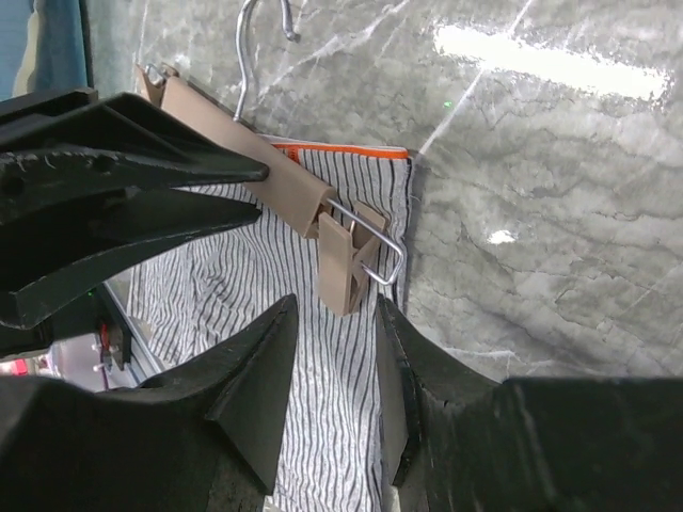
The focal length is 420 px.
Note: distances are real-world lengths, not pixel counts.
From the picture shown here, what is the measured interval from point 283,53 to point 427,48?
0.316 ft

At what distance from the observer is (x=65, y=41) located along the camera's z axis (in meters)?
0.461

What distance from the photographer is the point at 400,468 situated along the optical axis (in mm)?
83

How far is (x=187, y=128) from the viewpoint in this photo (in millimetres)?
217

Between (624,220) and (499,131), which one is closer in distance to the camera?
(624,220)

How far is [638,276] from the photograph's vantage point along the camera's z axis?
0.126 meters

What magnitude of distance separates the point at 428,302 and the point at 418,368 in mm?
102

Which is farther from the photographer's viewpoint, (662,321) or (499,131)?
(499,131)

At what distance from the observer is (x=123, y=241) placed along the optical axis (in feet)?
0.633

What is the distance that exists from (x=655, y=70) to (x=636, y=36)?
1.1 centimetres

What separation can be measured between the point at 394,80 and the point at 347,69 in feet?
0.098

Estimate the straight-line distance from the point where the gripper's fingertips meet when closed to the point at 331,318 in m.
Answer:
0.081

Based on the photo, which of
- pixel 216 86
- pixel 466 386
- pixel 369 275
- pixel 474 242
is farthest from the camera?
pixel 216 86

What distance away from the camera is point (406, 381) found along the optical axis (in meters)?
0.078

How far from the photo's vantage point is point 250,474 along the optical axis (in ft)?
0.284

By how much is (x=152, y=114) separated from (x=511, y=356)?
20.3 cm

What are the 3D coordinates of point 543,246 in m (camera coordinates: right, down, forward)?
(0.067, -0.002, 0.145)

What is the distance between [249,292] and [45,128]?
0.517ft

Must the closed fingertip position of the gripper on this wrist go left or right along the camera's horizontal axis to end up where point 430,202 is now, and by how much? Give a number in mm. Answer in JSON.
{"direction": "right", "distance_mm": 39}

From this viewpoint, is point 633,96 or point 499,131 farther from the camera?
point 499,131

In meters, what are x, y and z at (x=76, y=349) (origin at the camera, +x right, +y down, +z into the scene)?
(-0.509, 0.178, 0.774)

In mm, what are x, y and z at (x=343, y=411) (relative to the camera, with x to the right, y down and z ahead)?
(-4, 87, 233)

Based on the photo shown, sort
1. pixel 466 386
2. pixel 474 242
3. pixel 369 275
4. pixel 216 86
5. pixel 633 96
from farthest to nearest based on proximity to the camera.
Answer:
pixel 216 86 > pixel 369 275 > pixel 474 242 > pixel 633 96 > pixel 466 386

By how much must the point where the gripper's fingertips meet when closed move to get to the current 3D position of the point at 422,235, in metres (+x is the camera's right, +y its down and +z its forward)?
(0.036, -0.027, 0.032)

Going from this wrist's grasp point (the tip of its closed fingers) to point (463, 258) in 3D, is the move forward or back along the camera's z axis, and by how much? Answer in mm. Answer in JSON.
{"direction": "forward", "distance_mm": 19}

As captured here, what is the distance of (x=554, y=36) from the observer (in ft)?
0.436

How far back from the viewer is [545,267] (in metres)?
0.146
